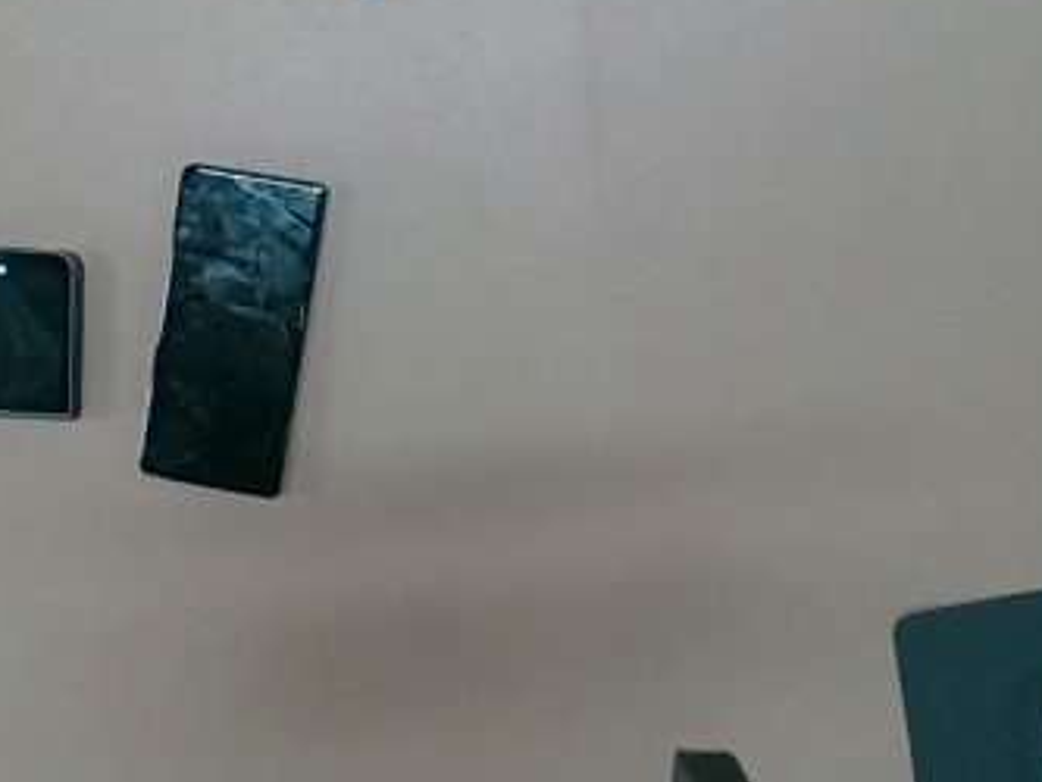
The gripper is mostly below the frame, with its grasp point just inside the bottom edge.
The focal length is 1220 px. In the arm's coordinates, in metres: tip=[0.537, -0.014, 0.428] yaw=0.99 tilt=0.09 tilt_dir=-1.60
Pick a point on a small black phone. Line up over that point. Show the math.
Small black phone: pixel (248, 229)
Going straight down, the gripper lands at: (441, 326)
Error right in the picture ≈ -0.091 m
Error up in the picture ≈ 0.050 m
Picture right, in the arm's axes = (cos(yaw), sin(yaw)) = (cos(0.99), sin(0.99)) = (0.549, 0.836)
Picture up, in the arm's axes = (-sin(yaw), cos(yaw)) = (-0.836, 0.549)
Move = error right × picture right + error up × picture up = -0.091 × (0.549, 0.836) + 0.050 × (-0.836, 0.549) = (-0.092, -0.049) m
Goal = tip + move = (0.537, -0.014) + (-0.092, -0.049) = (0.445, -0.063) m
Length of the move = √((-0.092)² + (-0.049)²) = 0.104 m
Lined up before the move (within 0.02 m)? 0.104 ≥ 0.02, so no
